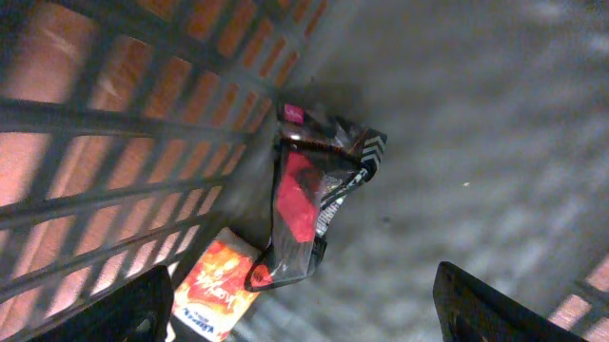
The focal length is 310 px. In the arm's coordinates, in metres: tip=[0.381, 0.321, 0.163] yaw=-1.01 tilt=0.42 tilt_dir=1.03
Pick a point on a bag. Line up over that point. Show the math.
Bag: pixel (328, 148)
Where the gripper would land: (340, 203)
Error right in the image ≈ -0.008 m
Error up in the image ≈ 0.040 m
Image right, in the arm's axes = (cos(yaw), sin(yaw)) = (cos(-1.01), sin(-1.01)) = (0.532, -0.847)
Image up, in the arm's axes = (-sin(yaw), cos(yaw)) = (0.847, 0.532)
Move = error right × image right + error up × image up = -0.008 × (0.532, -0.847) + 0.040 × (0.847, 0.532) = (0.030, 0.028) m
New position = tip + move = (0.381, 0.321) + (0.030, 0.028) = (0.411, 0.349) m
Length of the move = √(0.030² + 0.028²) = 0.041 m
Lined up to begin with (within 0.02 m)? 0.041 ≥ 0.02, so no
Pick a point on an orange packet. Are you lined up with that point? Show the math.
Orange packet: pixel (212, 302)
Where the gripper would land: (340, 203)
Error right in the image ≈ -0.091 m
Error up in the image ≈ -0.075 m
Image right, in the arm's axes = (cos(yaw), sin(yaw)) = (cos(-1.01), sin(-1.01)) = (0.532, -0.847)
Image up, in the arm's axes = (-sin(yaw), cos(yaw)) = (0.847, 0.532)
Move = error right × image right + error up × image up = -0.091 × (0.532, -0.847) + (-0.075) × (0.847, 0.532) = (-0.112, 0.037) m
New position = tip + move = (0.381, 0.321) + (-0.112, 0.037) = (0.269, 0.358) m
Length of the move = √((-0.112)² + 0.037²) = 0.118 m
Lined up (within 0.02 m)? 0.118 ≥ 0.02, so no
